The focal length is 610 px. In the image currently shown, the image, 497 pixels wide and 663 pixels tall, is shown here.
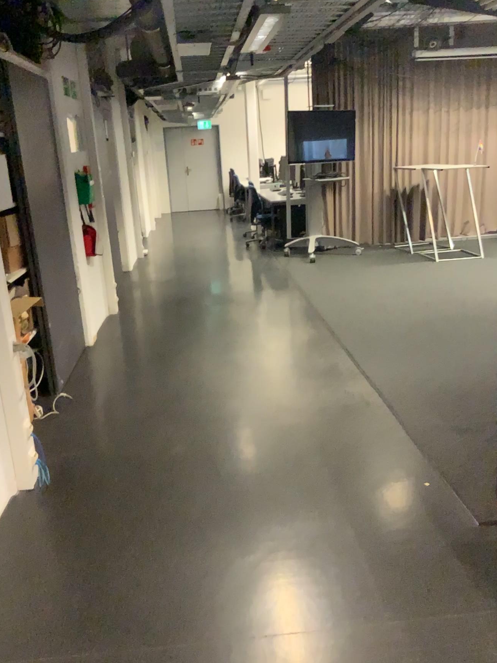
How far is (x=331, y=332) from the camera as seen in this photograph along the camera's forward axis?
16.2 ft

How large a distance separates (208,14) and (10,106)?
1402mm

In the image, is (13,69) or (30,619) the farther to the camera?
(13,69)

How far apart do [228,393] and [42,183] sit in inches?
70.9

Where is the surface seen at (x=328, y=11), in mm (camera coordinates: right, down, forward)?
(428, -1703, 3245)

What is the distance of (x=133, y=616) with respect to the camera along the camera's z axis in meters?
2.07

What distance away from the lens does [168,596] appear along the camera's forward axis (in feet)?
7.08

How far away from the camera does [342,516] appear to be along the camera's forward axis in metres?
2.56

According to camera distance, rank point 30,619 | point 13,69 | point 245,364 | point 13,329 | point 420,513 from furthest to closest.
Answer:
point 245,364 → point 13,69 → point 13,329 → point 420,513 → point 30,619

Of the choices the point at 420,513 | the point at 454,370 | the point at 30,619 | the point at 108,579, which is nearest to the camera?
the point at 30,619

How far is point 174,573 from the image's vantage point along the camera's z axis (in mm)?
2275

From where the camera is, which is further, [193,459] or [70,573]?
[193,459]

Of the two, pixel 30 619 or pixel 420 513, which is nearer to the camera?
pixel 30 619

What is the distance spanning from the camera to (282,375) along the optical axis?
412 cm

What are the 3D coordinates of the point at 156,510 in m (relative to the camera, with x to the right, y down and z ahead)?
(-0.40, 0.78, 2.67)

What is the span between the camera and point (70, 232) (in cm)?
478

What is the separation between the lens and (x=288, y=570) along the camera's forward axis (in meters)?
2.26

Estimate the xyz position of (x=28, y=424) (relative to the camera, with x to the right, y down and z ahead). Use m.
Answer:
(-1.04, 0.44, 2.88)

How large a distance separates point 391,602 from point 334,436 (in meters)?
1.23

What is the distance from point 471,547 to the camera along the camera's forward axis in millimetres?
2328

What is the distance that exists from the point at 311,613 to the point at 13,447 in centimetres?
152

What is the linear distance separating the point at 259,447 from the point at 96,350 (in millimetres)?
2084

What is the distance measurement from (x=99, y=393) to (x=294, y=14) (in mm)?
2516
